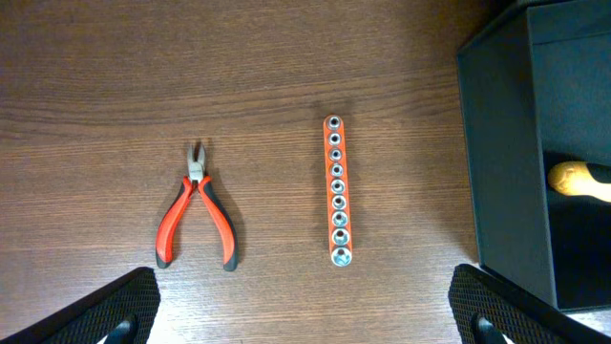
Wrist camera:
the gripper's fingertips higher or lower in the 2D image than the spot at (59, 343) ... Higher.
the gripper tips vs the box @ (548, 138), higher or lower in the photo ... Lower.
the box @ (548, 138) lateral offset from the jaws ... 19.8 centimeters to the right.
